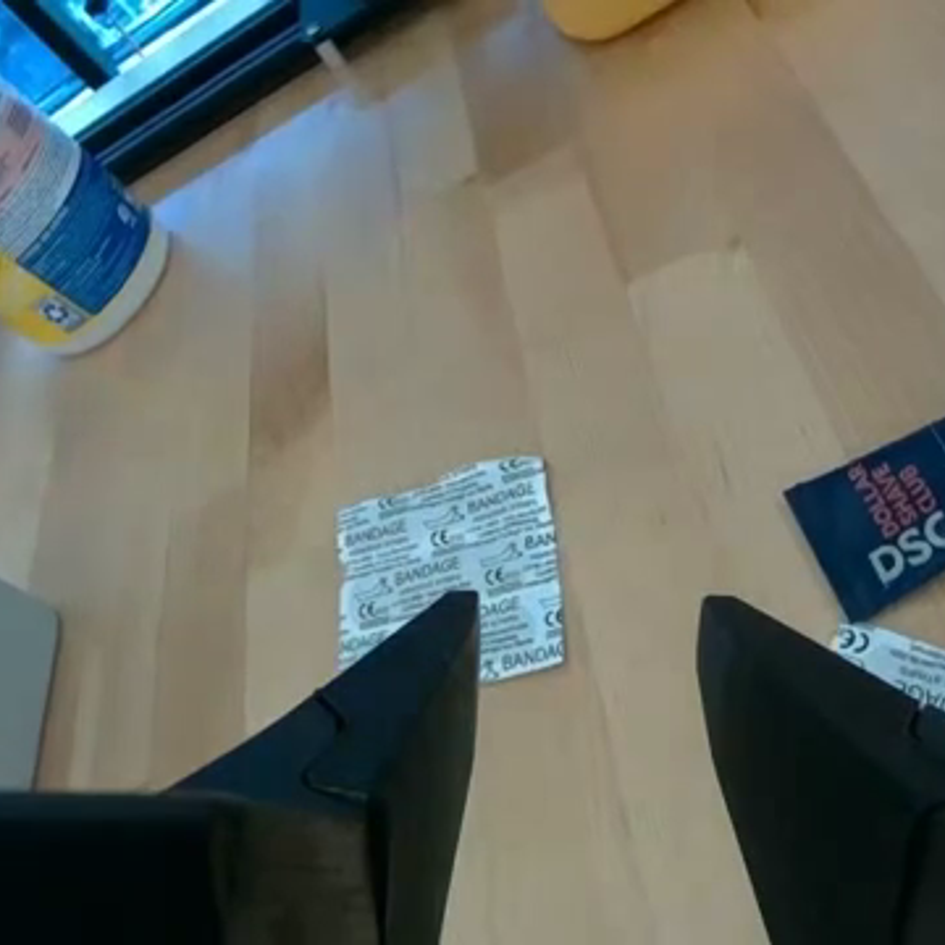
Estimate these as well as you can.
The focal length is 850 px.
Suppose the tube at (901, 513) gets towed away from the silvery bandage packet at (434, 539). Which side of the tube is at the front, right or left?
right

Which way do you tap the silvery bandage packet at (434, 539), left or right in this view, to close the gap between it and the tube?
right

